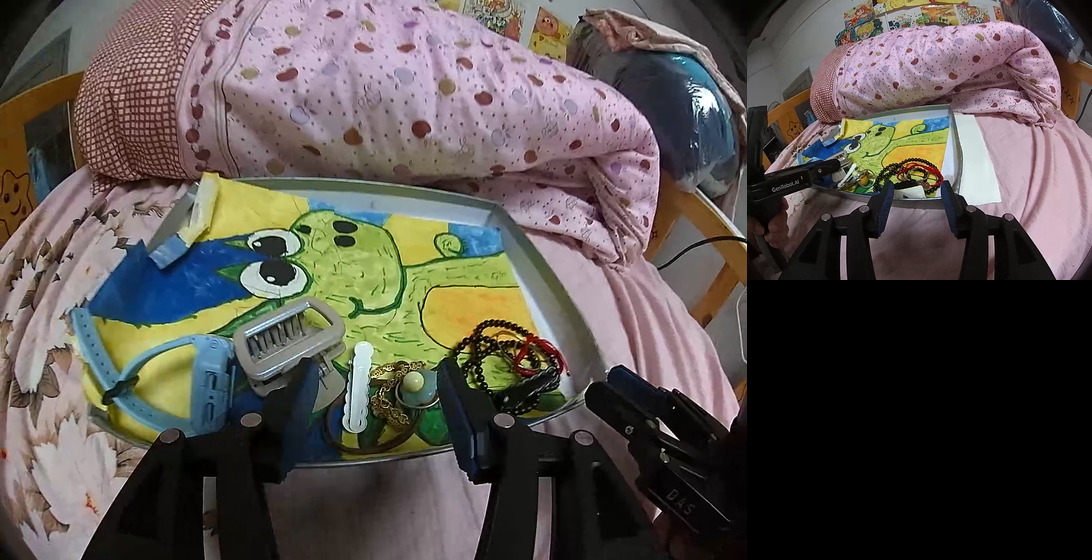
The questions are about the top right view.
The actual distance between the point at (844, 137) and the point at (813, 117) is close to 152 cm.
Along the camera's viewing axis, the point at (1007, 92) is 25 cm out.
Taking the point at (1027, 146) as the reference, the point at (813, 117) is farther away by 112 cm.
